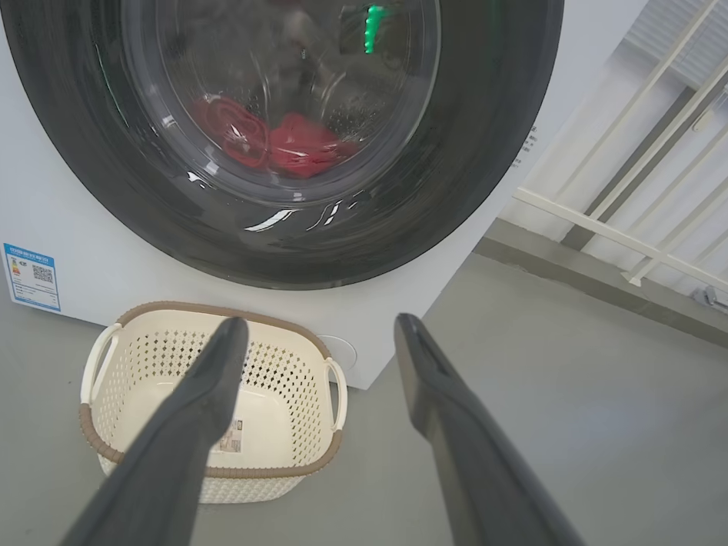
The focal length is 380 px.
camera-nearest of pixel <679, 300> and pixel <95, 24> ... Pixel <95, 24>
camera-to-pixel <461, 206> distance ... 42cm
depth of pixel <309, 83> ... 45cm
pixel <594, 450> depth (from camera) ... 86cm
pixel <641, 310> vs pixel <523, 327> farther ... Pixel <641, 310>
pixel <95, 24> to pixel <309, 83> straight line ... 22cm
